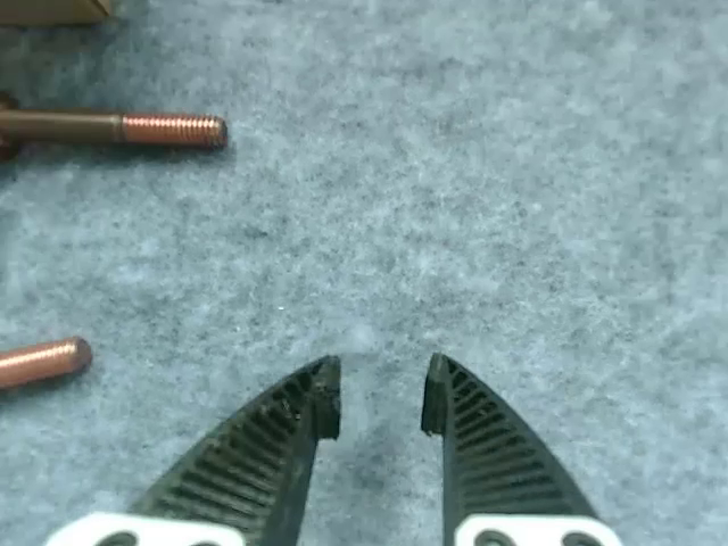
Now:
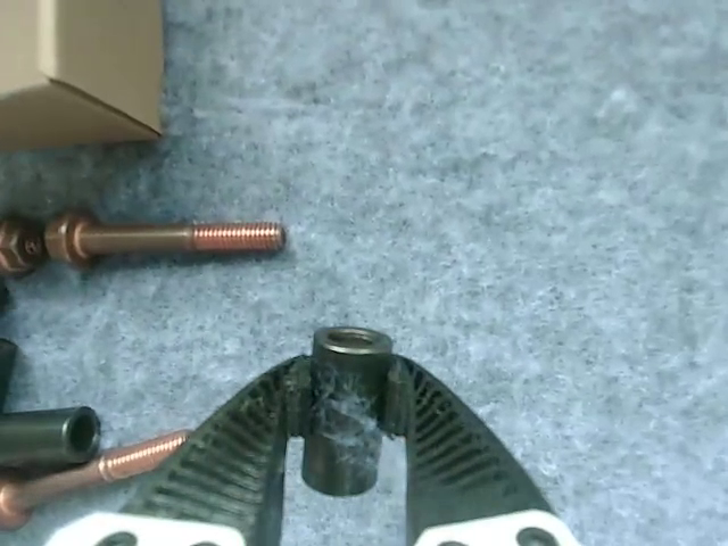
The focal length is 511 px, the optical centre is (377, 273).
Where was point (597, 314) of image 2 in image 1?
[564, 234]
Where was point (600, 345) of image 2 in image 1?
[566, 269]
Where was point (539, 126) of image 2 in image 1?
[509, 37]
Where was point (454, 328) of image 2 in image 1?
[404, 240]
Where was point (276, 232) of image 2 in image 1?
[216, 125]
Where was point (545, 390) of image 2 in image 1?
[503, 318]
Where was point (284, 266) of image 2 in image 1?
[223, 165]
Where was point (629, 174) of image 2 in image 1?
[601, 89]
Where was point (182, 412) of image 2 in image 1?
[79, 320]
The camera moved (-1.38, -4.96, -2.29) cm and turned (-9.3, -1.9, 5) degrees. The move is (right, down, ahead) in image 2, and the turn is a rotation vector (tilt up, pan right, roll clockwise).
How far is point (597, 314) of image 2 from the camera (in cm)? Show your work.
In image 1: (564, 234)
Lens distortion: small
With the camera's turn undone = (564, 234) rotated by (9.3, 1.9, -5) degrees = (581, 130)
Parallax in y = 130 - 314 = -184 px
Pixels from centre = 130 - 273 = -143 px
Depth = (focal length * move down - pixels from centre * move ahead) / parallax = (511 * (-4.96) - (-143) * (-2.29)) / (-184) = (-2534.56 - 327.47) / (-184) = -2862.03 / (-184) = 15.6 cm
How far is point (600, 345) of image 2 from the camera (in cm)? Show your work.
In image 1: (566, 269)
Lens distortion: small
With the camera's turn undone = (566, 269) rotated by (9.3, 1.9, -5) degrees = (584, 167)
Parallax in y = 167 - 345 = -178 px
Pixels from centre = 167 - 273 = -106 px
Depth = (focal length * move down - pixels from centre * move ahead) / parallax = (511 * (-4.96) - (-106) * (-2.29)) / (-178) = (-2534.56 - 242.74) / (-178) = -2777.3 / (-178) = 15.6 cm
